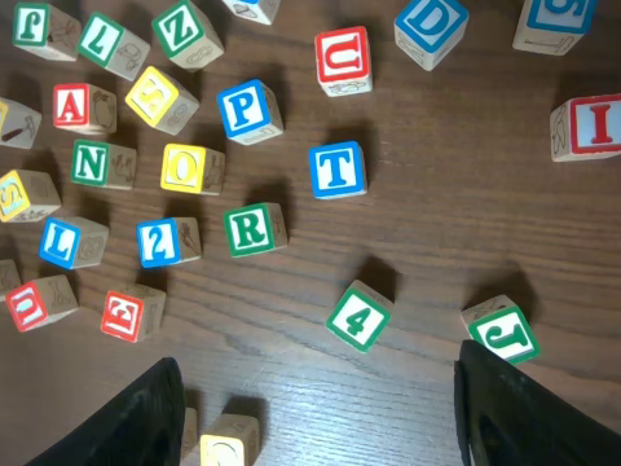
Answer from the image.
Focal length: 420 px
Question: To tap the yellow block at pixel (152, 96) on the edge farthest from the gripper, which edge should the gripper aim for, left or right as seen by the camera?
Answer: left

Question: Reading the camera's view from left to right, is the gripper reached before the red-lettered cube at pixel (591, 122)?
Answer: yes

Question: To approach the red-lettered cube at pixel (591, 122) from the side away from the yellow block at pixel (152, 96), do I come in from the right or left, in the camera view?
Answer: right

